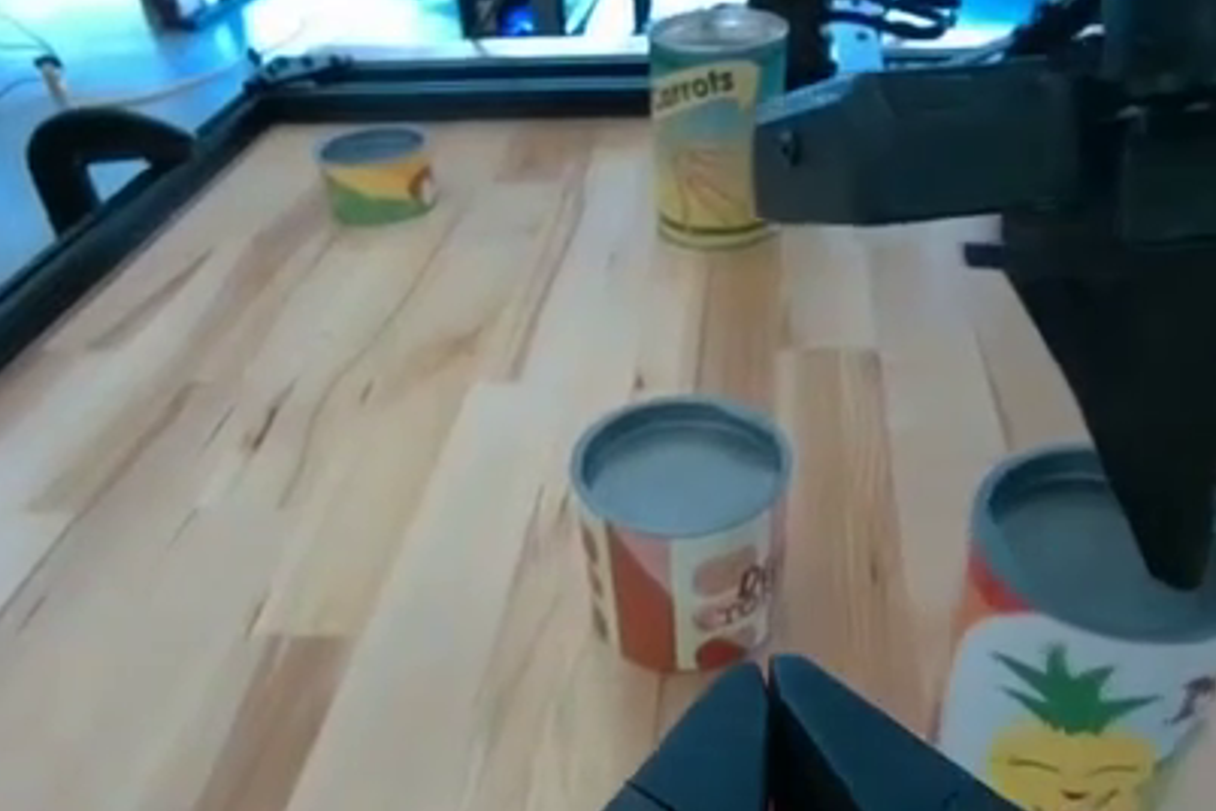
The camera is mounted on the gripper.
What is the true length of the red-labelled can at (682, 461), not its size in pixels? [cm] No need to be exact. Return JSON.
Answer: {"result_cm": 8}
I'd like to know the distance between the yellow-green can at (373, 158) and the pineapple can at (1099, 652). [cm] No need to be exact. Return JSON.
Answer: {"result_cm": 49}
Determine whether the yellow-green can at (373, 158) is narrower than 2.9 cm. Return JSON.
Answer: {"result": false}
